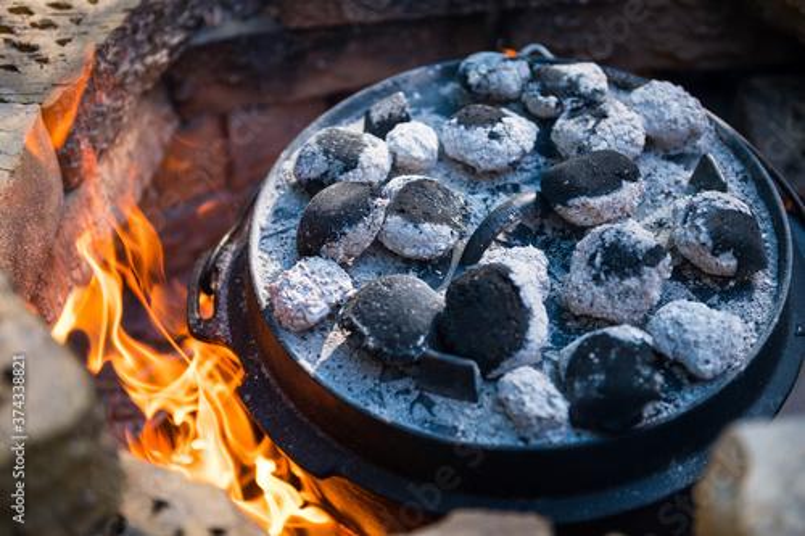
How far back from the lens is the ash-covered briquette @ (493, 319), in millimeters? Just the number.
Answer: 559
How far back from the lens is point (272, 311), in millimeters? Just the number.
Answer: 602
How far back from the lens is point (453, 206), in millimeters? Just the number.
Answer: 623
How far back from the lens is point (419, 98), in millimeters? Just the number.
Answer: 722
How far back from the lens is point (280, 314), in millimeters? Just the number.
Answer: 590
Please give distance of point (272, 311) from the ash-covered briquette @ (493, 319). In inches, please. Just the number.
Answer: 5.0
